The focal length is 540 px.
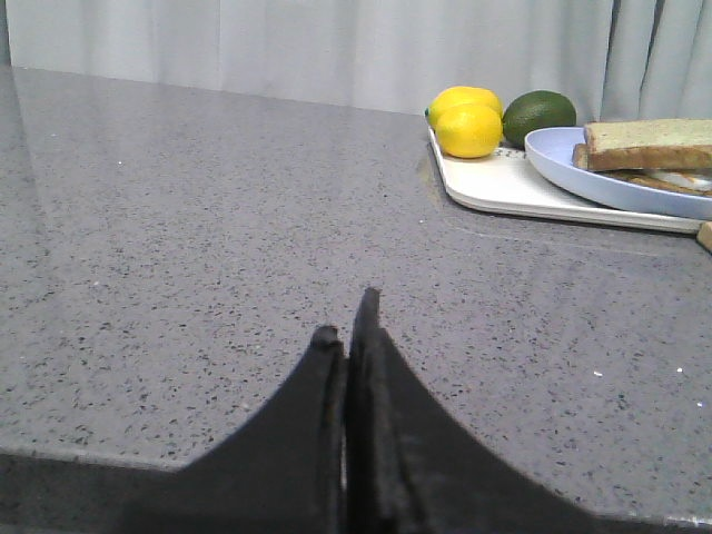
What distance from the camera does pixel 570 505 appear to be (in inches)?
2.43

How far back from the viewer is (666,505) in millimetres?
193

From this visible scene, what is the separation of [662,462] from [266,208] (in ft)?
0.938

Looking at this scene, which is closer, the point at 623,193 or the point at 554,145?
the point at 623,193

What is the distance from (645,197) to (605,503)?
30.0 cm

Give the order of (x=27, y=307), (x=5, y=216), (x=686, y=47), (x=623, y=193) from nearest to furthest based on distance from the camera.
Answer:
(x=27, y=307) < (x=5, y=216) < (x=623, y=193) < (x=686, y=47)

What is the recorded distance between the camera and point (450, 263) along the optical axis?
348 mm

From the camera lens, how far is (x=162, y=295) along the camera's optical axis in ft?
0.928

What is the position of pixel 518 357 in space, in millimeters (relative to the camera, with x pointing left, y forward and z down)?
(-78, 264, 55)

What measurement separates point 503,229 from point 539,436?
21.2 centimetres

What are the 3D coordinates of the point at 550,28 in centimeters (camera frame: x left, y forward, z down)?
(-25.4, 72.2, -28.1)

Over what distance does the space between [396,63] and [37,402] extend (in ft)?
2.101

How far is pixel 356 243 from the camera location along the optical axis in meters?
0.363

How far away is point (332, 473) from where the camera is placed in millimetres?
74

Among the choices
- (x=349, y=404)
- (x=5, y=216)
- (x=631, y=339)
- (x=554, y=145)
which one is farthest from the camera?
(x=554, y=145)

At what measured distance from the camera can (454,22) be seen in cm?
71.9

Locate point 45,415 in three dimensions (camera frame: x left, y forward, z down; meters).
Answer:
(0.114, 0.202, 0.063)

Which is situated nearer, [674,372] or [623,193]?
[674,372]

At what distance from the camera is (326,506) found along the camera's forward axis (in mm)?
62

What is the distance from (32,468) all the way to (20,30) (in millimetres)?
748

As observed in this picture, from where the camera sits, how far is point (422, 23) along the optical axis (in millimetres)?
720

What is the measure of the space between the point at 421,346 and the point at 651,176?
324 mm

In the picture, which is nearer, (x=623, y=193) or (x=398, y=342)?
(x=398, y=342)
